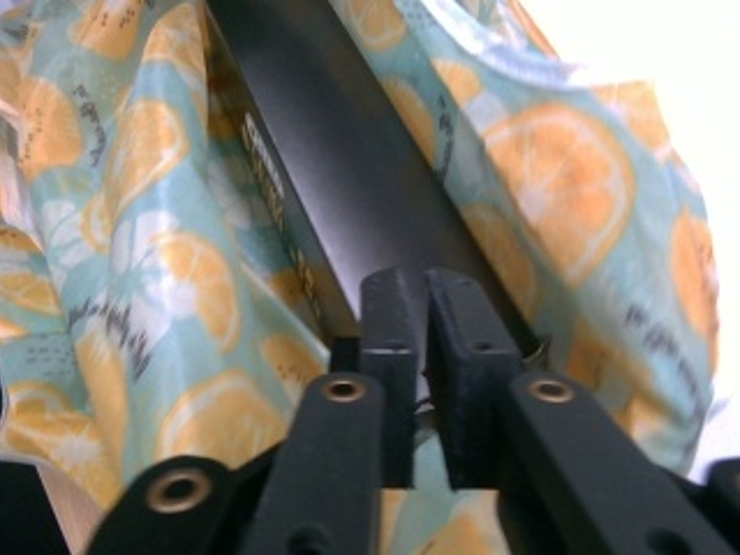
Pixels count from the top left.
Q1. What's the z-distance of pixel (486, 311) from the camera?
A1. 87mm

Q2. Estimate, in the real 3D scene, the distance from pixel (158, 220) to pixel (350, 345).
A2. 79mm

Q3. Which is the far one, pixel (158, 220) or pixel (350, 345)?
A3. pixel (158, 220)

Q4. Estimate the distance from the camera to pixel (516, 278).
A4. 143mm

Q5. Can you tell how far pixel (563, 167) is from the camera?
A5. 136mm

Q6. Give the depth of pixel (84, 107) relative to the camera.
A6. 188mm

Q7. is pixel (382, 338) further away than 100mm from cam
(yes/no)
A7. no

Q8. Based on this photo, what's the distance between pixel (382, 338) and pixel (563, 167)?
A8. 85mm

